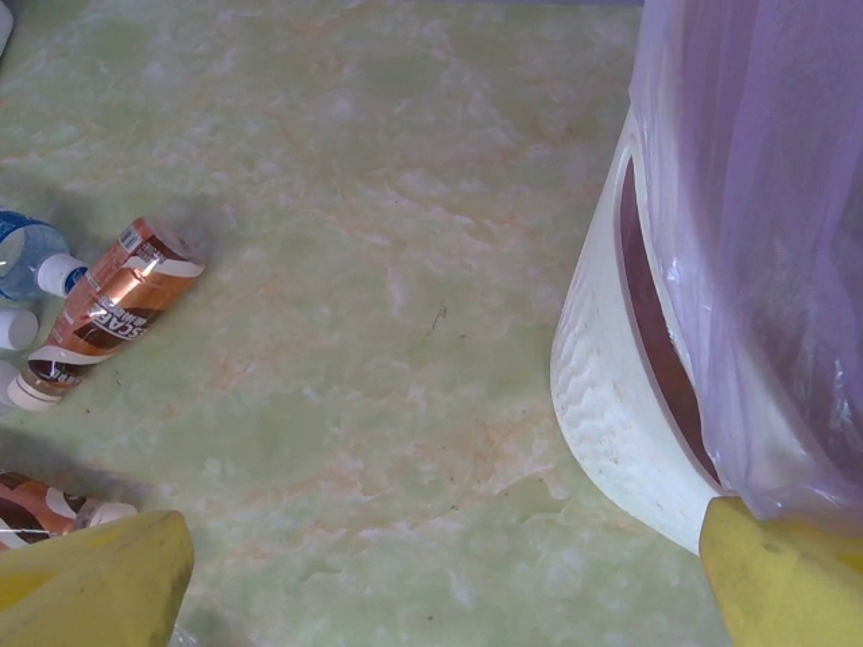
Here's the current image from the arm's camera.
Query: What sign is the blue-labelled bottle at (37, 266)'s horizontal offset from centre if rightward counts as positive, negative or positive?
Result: negative
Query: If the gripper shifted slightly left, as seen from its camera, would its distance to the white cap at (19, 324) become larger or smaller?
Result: smaller
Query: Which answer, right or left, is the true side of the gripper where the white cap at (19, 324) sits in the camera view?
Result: left
